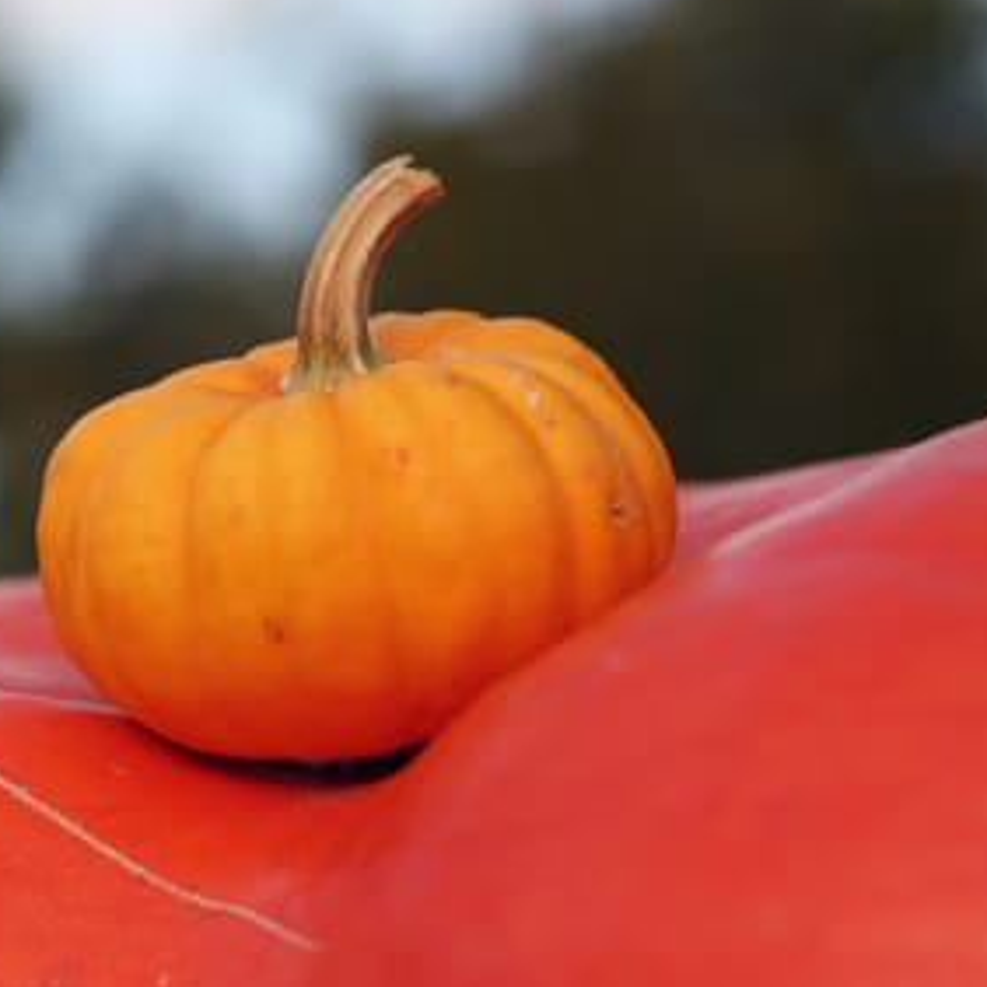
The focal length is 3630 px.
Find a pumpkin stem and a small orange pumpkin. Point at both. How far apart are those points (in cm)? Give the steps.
Pumpkin stem: pixel (351, 274), depth ≈ 47.0 cm
Small orange pumpkin: pixel (348, 516), depth ≈ 44.2 cm
Difference in the image plane ≈ 3.0 cm
Depth difference = 47.0 − 44.2 = 2.8 cm
Straight-line distance = √(difference in the image plane² + depth difference²) = √(3.0² + 2.8²) = 4.1 cm
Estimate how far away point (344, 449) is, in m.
0.45
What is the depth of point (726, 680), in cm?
40.5
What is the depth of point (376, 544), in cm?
44.2
